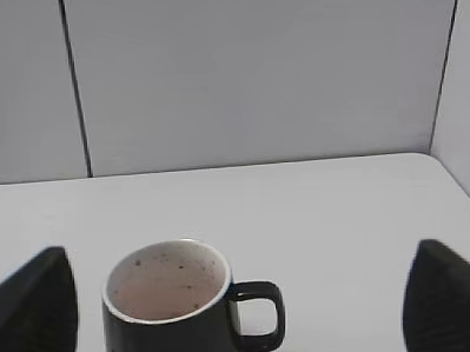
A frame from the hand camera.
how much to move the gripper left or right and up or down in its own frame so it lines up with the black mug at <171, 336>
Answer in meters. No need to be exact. To line the gripper up with the black mug at <171, 336> in its own frame, it should move 0.04 m to the left and 0.14 m down.
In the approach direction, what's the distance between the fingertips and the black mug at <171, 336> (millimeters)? It's 157 mm.
